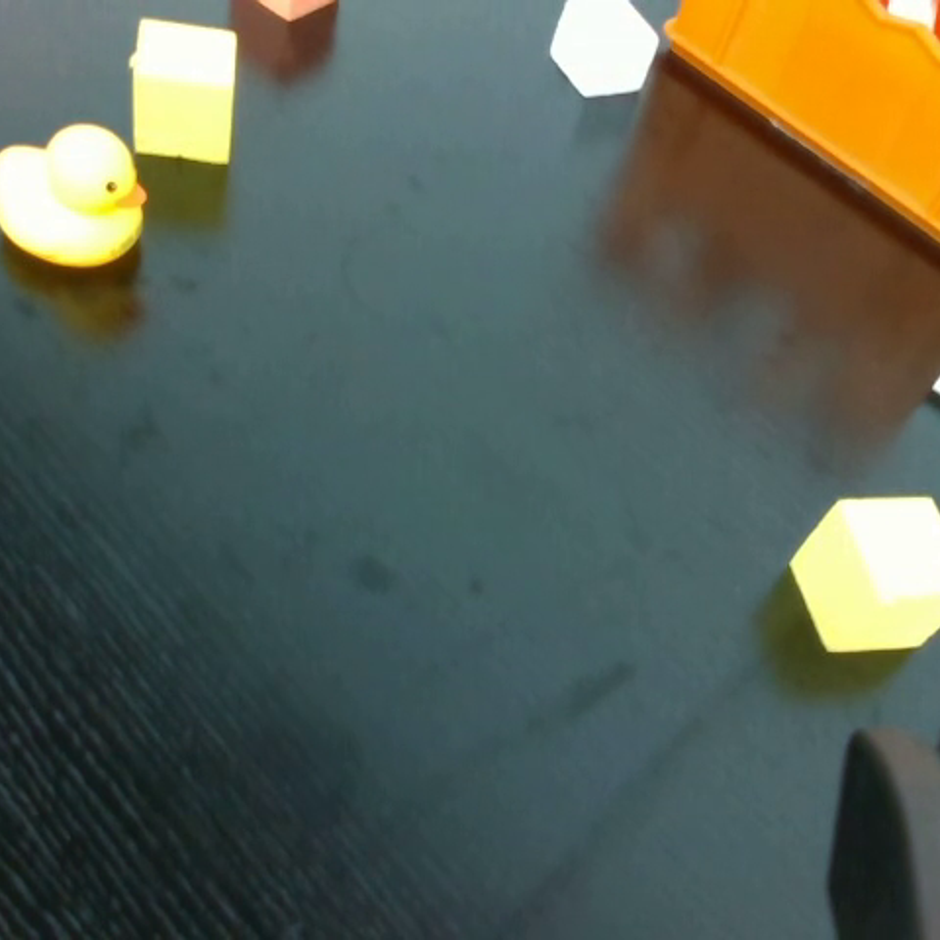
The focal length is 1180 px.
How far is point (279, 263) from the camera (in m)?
0.43
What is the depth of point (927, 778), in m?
0.10
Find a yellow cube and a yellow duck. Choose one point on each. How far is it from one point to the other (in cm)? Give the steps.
Yellow cube: at (882, 576), depth: about 36.1 cm
Yellow duck: at (67, 200), depth: about 39.5 cm
Gap in the image plane: about 28.4 cm
Depth gap = 39.5 - 36.1 = 3.4 cm
Straight-line distance = sqrt(gap in the image plane^2 + depth gap^2) = sqrt(28.4^2 + 3.4^2) = 28.6 cm
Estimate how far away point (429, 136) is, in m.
0.50
